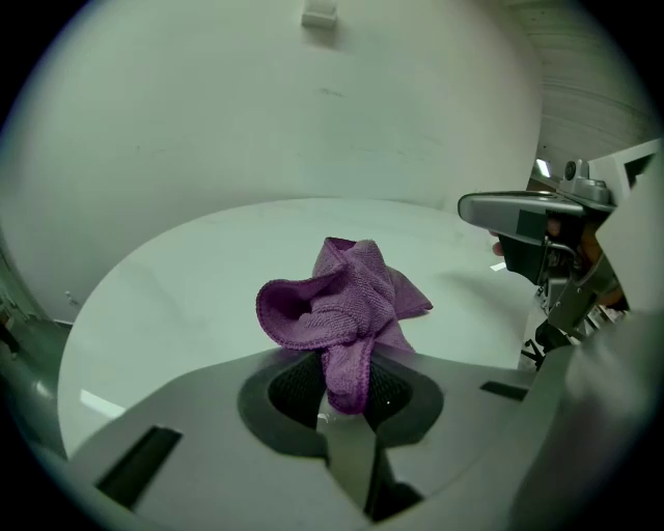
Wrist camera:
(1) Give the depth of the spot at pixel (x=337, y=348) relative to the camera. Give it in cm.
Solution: 8.5 centimeters
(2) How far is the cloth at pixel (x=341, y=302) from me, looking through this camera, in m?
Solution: 0.098 meters
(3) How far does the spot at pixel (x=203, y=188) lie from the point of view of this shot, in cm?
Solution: 35.3 centimeters
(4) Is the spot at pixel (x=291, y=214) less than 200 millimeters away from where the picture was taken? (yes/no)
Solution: No
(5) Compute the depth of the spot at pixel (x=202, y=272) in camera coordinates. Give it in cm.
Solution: 16.6 centimeters
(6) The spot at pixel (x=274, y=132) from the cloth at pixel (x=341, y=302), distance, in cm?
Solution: 47.8 centimeters
